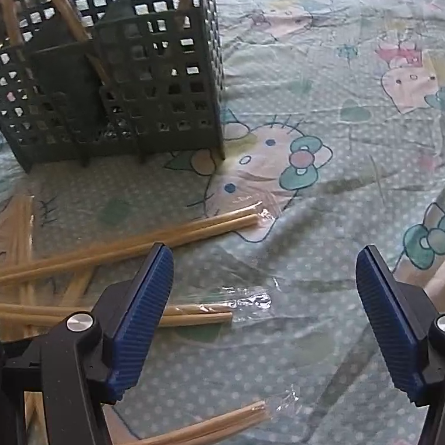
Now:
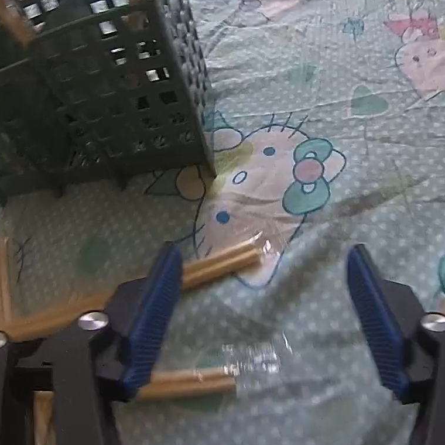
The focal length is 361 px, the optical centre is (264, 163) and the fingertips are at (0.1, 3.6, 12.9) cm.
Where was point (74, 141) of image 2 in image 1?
[108, 117]
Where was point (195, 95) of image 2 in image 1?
[216, 91]
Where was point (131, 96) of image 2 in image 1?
[166, 83]
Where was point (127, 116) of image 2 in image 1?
[159, 99]
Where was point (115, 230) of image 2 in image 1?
[136, 194]
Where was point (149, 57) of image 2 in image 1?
[186, 53]
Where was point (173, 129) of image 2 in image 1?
[195, 115]
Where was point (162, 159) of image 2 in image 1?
[181, 141]
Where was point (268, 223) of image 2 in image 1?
[266, 196]
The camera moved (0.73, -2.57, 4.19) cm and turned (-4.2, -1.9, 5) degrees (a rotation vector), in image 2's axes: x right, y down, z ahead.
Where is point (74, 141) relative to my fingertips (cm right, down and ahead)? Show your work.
In image 1: (108, 117)
Lens distortion: too large to triangulate
Estimated depth: about 17.9 cm
Right of the camera: about -10.5 cm
Down from the camera: about -1.2 cm
Offset = (right, down, depth) - fingertips = (-10.5, -1.2, 17.9) - (0.1, 3.6, 12.9) = (-10.6, -4.8, 5.0) cm
Between the fingers? no
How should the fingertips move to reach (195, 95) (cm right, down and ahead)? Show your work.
In image 1: (216, 91)
Lens distortion: small
Without the rotation = (216, 91) rotated by (4.2, 1.9, -5) degrees = (220, 67)
Parallax in y = 67 - 95 = -28 px
Pixels from centre = 67 - 163 = -96 px
Depth = (focal length * move down - pixels from centre * move ahead) / parallax = (361 * (-2.57) - (-96) * 4.19) / (-28) = (-927.77 - (-402.24)) / (-28) = -525.53 / (-28) = 18.8 cm
Right of the camera = (x - centre x) * depth / focal length = (195 - 264) * 18.8 / 361 = -3.6 cm
Down from the camera = (y - centre y) * depth / focal length = (95 - 163) * 18.8 / 361 = -3.5 cm
Offset = (right, down, depth) - fingertips = (-3.6, -3.5, 18.8) - (0.1, 3.6, 12.9) = (-3.7, -7.1, 5.9) cm
Between the fingers? no
